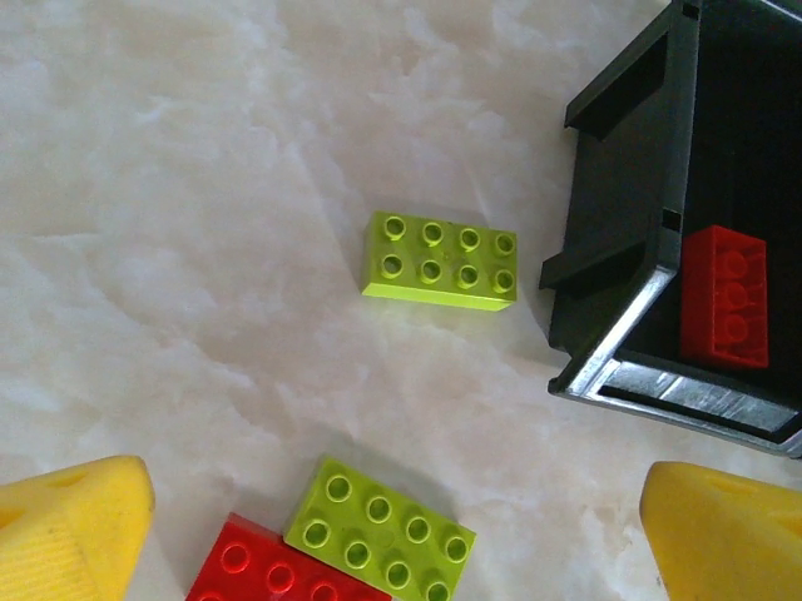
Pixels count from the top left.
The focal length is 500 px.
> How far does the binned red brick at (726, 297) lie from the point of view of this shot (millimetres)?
Approx. 229 millimeters
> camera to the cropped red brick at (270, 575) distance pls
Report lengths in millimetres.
Approx. 160 millimeters
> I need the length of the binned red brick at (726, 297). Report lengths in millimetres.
Approx. 66 millimeters
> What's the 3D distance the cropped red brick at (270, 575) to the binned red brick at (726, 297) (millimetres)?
Approx. 228 millimeters
